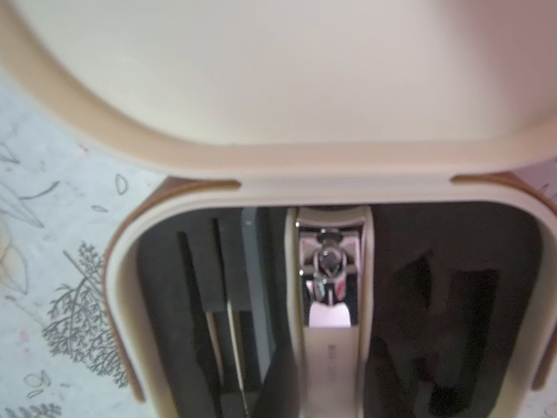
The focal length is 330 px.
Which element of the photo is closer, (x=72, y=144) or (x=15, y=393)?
(x=72, y=144)

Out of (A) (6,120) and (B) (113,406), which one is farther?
(B) (113,406)

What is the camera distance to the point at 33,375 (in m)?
0.132

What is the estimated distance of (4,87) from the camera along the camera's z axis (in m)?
0.083

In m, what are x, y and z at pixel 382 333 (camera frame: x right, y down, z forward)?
(0.029, 0.032, 0.091)

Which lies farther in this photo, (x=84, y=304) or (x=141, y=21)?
(x=84, y=304)

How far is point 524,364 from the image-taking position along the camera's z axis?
3.51 inches

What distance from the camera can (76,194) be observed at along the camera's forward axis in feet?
0.313

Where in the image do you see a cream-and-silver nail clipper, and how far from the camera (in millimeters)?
(330, 273), 74 millimeters

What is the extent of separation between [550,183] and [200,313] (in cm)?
9.9

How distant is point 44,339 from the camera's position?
4.84 inches

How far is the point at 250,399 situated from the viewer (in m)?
0.105

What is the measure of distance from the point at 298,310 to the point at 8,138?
3.14 inches

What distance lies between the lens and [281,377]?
0.083 meters

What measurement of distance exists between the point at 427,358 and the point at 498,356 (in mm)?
20

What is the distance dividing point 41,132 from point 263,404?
0.257 ft

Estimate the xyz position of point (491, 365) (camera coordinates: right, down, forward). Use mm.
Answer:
(61, 41, 90)

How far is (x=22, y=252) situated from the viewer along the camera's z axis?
10.7cm
